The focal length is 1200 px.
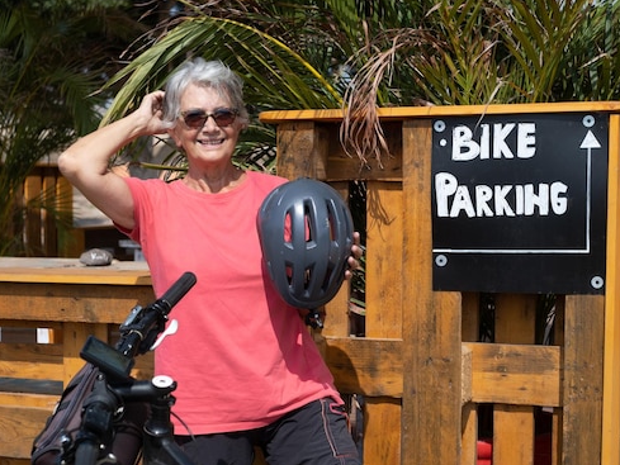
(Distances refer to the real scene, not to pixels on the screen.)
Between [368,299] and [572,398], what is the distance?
0.72 metres

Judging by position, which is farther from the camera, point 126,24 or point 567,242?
point 126,24

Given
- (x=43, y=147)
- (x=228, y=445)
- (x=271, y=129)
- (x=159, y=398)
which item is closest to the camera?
(x=159, y=398)

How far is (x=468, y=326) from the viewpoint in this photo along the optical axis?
3.87m

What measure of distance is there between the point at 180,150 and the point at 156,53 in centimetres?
35

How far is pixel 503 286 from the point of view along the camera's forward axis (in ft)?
12.1

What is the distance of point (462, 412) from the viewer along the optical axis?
3.79 m

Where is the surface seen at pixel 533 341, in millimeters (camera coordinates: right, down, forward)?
(714, 349, 3811)

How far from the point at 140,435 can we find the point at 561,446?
4.55ft

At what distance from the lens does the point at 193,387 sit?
327 cm

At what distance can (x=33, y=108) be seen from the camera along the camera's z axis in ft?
34.0

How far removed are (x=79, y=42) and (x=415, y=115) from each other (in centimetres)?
752

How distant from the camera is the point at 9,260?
5313 mm

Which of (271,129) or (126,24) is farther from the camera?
(126,24)

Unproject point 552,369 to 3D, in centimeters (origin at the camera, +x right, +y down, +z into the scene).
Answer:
(75, 43, 370)

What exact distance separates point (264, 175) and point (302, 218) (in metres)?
0.36

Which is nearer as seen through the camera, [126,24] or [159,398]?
[159,398]

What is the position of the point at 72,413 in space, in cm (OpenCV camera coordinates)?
(-62, 47, 314)

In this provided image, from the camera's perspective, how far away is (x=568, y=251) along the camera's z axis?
3.59m

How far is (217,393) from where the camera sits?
3.25m

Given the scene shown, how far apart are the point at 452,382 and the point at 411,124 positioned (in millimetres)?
820

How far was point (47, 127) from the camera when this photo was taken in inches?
410

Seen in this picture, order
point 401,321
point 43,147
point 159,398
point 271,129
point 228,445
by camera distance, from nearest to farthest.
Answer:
point 159,398
point 228,445
point 401,321
point 271,129
point 43,147
